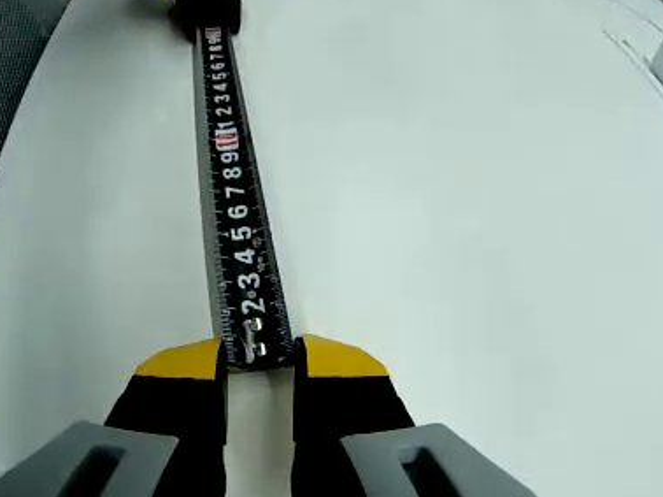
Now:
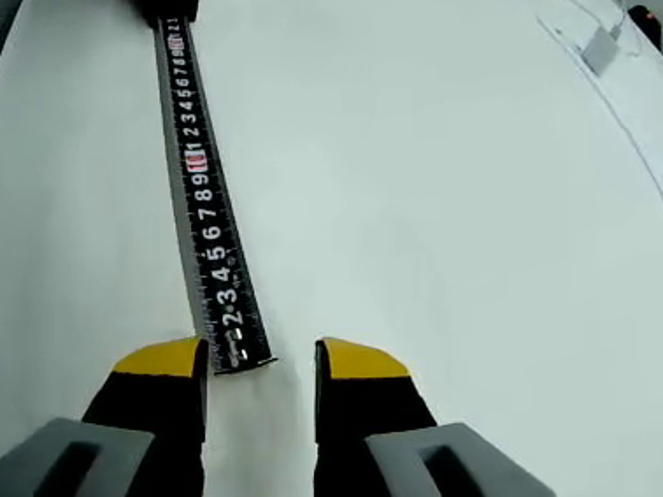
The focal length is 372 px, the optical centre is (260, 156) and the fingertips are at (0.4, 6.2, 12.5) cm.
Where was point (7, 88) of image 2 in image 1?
[38, 105]
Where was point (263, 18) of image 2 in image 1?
[312, 33]
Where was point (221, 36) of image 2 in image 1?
[267, 55]
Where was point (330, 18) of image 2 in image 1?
[384, 32]
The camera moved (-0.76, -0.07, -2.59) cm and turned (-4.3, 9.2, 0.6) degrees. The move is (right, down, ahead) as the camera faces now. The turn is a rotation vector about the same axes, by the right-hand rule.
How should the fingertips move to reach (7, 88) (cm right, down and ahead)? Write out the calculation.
Same point in image 1: (38, 105)
Lens distortion: too large to triangulate
Depth by eye ≈ 22.5 cm
Right of the camera ≈ -18.6 cm
Down from the camera ≈ -5.0 cm
From the fingertips = (right, down, depth) - fingertips = (-18.6, -5.0, 22.5) - (0.4, 6.2, 12.5) = (-19.0, -11.2, 10.0) cm
Would closing now pinch that exact spot? no
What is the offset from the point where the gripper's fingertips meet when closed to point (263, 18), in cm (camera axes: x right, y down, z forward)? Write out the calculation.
Same point in image 1: (312, 33)
Lens distortion: small
Without the rotation = (312, 33) rotated by (4.3, -9.2, -0.6) degrees = (251, 2)
Shift in y = 2 - 18 = -16 px
Pixels from centre = 2 - 156 = -154 px
Depth = (focal length × move down - pixels from centre × move ahead) / shift = (372 × (-0.07) - (-154) × (-2.59)) / (-16) = (-26.04 - 398.86) / (-16) = -424.9 / (-16) = 26.6 cm
Right of the camera ≈ 0.2 cm
Down from the camera ≈ -10.4 cm
From the fingertips = (right, down, depth) - fingertips = (0.2, -10.4, 26.6) - (0.4, 6.2, 12.5) = (-0.2, -16.6, 14.1) cm
Would closing now pinch that exact spot? no
